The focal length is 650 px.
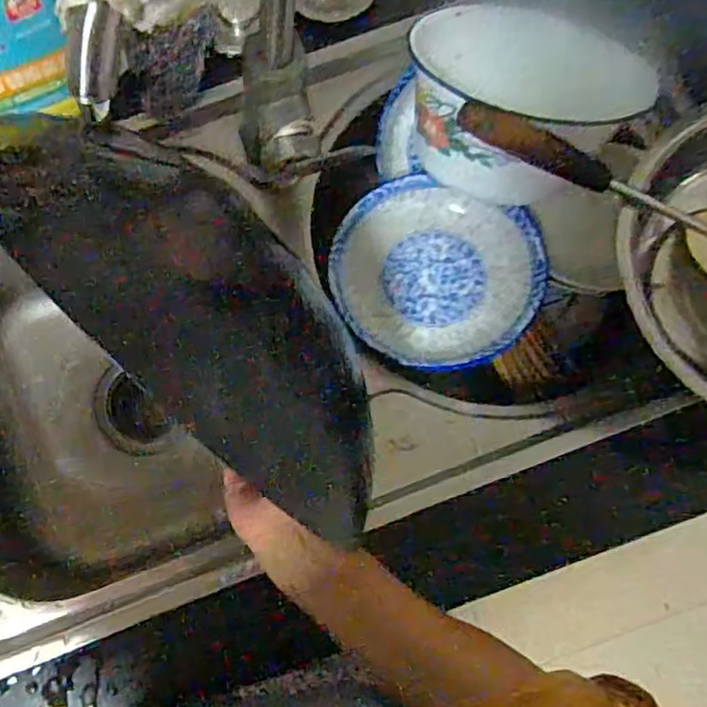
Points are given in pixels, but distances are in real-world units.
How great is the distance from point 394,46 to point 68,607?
52.7 cm

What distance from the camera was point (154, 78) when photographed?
21.76 inches

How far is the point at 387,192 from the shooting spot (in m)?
0.601

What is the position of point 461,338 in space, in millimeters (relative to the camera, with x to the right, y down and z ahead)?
(82, -9, 561)

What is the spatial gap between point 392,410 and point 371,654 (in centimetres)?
20.5

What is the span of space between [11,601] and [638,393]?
50.6 cm

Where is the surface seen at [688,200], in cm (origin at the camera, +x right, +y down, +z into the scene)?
(24.0, -10.9, 54.2)

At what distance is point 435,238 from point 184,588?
0.362 metres

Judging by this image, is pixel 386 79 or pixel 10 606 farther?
pixel 386 79

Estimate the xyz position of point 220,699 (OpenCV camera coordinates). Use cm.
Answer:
(-9.1, 23.4, 41.4)

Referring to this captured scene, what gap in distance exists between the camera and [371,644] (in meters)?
0.408

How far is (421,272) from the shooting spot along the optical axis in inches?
23.02

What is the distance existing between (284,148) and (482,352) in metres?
0.223

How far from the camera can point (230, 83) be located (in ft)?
1.868

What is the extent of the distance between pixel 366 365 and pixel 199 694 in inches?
11.04

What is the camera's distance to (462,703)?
0.377 metres

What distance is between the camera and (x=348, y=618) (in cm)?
41.8

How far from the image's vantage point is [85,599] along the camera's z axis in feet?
1.595

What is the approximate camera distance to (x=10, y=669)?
0.437 m

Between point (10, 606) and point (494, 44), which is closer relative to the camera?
point (10, 606)
